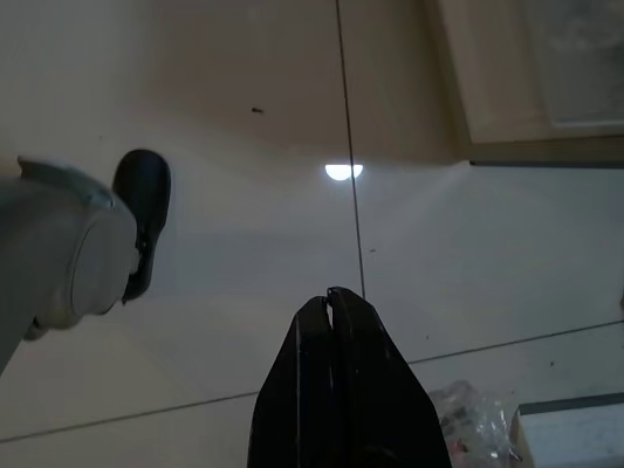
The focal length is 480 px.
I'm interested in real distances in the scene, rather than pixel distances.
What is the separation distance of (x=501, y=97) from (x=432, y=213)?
21.1cm

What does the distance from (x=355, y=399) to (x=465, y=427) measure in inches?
29.57

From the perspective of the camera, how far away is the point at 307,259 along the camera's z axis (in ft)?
2.23

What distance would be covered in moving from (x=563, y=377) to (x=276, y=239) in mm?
532

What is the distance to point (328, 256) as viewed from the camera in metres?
0.68

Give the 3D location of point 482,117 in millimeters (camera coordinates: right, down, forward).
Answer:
(212, -145, 593)

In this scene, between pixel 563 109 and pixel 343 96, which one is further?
pixel 343 96

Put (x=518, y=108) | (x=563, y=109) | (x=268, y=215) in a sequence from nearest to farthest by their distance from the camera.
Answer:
(x=563, y=109) → (x=518, y=108) → (x=268, y=215)

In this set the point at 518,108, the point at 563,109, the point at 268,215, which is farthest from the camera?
the point at 268,215

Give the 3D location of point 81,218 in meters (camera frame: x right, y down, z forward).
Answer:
(-0.133, -0.009, 0.266)

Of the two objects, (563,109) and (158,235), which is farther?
(158,235)

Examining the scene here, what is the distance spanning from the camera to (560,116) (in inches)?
14.74

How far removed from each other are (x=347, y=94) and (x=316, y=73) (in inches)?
2.01

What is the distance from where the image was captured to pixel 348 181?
0.68 meters

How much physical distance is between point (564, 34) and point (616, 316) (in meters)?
0.64

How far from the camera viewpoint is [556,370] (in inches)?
31.29

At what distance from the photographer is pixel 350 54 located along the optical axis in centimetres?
64.6

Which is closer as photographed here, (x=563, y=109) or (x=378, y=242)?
(x=563, y=109)

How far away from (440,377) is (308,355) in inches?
28.31

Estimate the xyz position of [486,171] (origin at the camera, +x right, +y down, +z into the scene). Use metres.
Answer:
(0.261, -0.094, 0.721)

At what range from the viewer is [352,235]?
0.69 metres

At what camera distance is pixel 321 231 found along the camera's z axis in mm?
677

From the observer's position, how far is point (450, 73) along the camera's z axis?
60.8 centimetres
